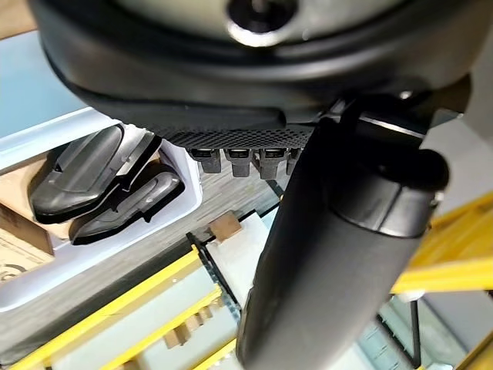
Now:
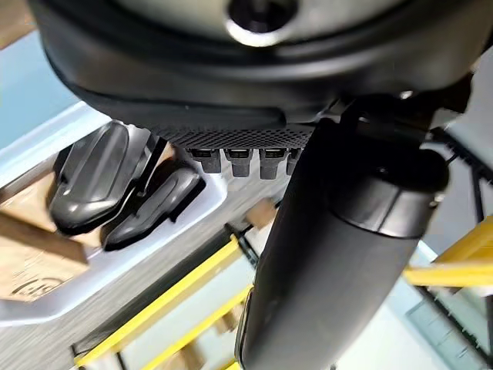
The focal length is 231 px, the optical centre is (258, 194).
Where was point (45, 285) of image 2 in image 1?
[6, 272]
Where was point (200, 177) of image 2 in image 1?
[180, 181]
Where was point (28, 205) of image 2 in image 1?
[9, 188]
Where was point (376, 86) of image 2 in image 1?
on the gripper
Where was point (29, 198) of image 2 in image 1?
[12, 182]
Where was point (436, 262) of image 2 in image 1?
hidden
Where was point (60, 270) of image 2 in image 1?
[25, 258]
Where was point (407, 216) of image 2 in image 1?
on the gripper
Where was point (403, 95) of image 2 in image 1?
on the gripper
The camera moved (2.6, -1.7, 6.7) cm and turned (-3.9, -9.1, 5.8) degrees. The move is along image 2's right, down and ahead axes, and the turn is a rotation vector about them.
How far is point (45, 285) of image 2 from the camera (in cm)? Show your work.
Same point in image 1: (6, 272)
Lens distortion: too large to triangulate
Estimated depth ≈ 49.0 cm
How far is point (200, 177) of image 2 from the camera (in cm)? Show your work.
Same point in image 1: (180, 181)
Lens distortion: small
Corrected for the turn = (180, 181) rotated by (3.9, 9.1, -5.8) degrees = (217, 172)
Disparity in x = 217 − 200 = 17 px
Pixels from centre = 217 − 258 = -41 px
Depth = (focal length × move right − pixels from centre × move ahead) / disparity = (231 × 2.6 − (-41) × 6.7) / 17 = (600.6 − (-274.7)) / 17 = 875.3 / 17 = 51.5 cm
